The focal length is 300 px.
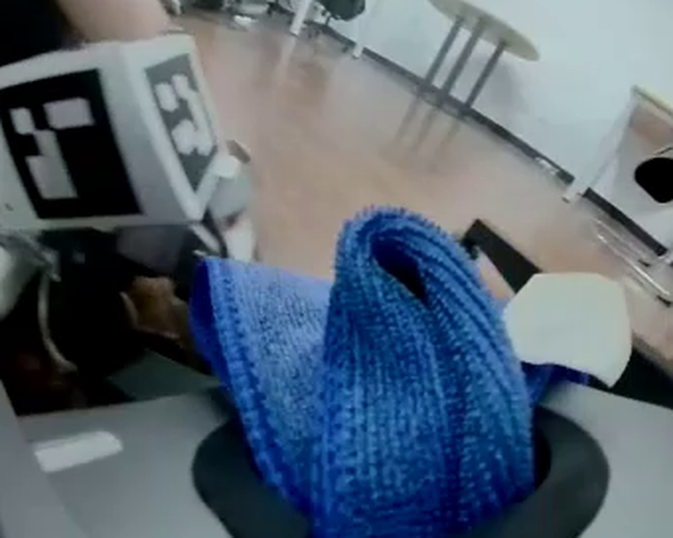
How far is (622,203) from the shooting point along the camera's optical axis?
1.60 m

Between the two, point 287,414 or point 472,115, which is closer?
point 287,414

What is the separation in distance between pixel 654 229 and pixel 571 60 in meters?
1.54

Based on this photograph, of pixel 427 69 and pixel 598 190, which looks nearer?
pixel 598 190

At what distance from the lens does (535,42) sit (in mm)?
1617

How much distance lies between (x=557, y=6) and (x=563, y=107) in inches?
35.20

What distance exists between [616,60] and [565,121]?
67.2cm

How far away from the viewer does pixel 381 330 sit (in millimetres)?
71

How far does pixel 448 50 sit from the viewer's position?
76.31 inches

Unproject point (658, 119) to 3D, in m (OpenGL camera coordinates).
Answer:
(1.672, 0.729, -0.862)

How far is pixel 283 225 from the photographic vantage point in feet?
1.21

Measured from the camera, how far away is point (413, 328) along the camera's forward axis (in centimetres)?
7.1

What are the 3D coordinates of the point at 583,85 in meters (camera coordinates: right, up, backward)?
(1.892, 1.393, -1.522)

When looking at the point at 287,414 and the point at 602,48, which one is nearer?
the point at 287,414

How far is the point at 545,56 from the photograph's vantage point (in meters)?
1.61

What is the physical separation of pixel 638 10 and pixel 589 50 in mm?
564

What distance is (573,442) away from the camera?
0.05 metres

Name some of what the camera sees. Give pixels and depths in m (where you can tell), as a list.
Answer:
- blue knitted cloth [368,367]: 0.071 m
- white label [573,330]
